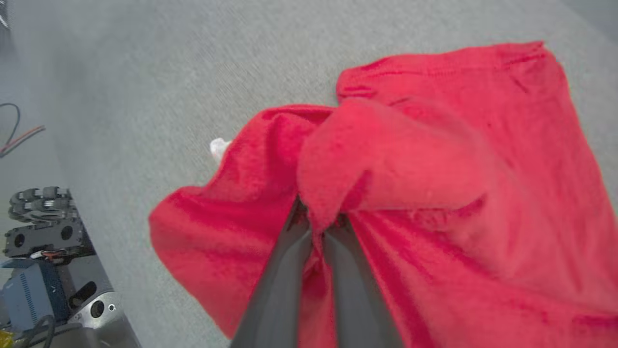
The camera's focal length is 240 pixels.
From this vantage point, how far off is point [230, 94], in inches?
7.7 in

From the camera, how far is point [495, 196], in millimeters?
144 mm

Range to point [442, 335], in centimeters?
14.3 cm

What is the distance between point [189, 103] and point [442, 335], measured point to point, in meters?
0.250 m

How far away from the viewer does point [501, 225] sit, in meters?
0.145 m

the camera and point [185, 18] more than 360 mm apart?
no

